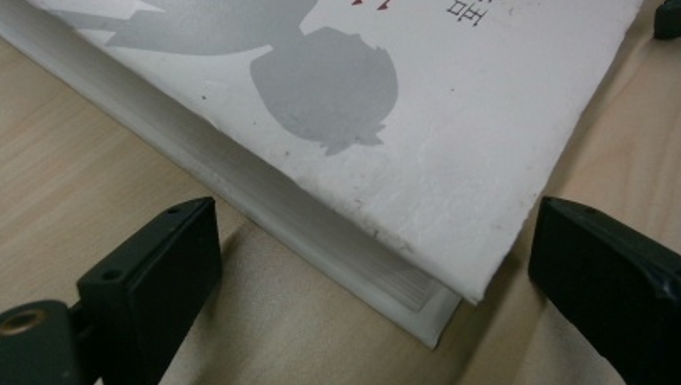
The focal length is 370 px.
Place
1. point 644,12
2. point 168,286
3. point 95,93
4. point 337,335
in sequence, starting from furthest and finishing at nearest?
point 644,12 > point 95,93 > point 337,335 > point 168,286

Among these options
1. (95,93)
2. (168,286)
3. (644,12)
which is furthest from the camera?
(644,12)

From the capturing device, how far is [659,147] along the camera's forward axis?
12.0 cm

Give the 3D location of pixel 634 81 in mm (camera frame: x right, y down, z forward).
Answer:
(108, -41, 134)

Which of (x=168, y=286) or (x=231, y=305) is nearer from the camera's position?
(x=168, y=286)

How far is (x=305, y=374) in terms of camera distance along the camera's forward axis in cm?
8.7

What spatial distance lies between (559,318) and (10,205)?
156mm

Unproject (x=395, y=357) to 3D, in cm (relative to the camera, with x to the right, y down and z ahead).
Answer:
(1.4, 4.1, 8.9)

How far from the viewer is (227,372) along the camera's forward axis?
0.287 ft

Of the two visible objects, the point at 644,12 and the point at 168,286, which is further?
the point at 644,12

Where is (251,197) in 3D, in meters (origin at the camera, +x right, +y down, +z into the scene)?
(-0.024, 0.001, 0.099)

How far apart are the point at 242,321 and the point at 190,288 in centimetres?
2.4

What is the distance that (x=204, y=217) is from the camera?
80 mm

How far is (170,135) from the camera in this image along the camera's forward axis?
4.34 inches

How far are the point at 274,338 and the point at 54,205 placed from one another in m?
0.08

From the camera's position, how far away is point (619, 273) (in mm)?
64

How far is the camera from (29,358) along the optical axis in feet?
0.15

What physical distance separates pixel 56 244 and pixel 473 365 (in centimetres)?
11.6

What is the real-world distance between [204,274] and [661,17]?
18.2cm

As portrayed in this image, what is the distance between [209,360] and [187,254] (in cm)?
3.3

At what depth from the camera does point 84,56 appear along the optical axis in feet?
0.39

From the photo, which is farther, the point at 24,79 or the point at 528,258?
the point at 24,79

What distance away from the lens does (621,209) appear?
109 mm
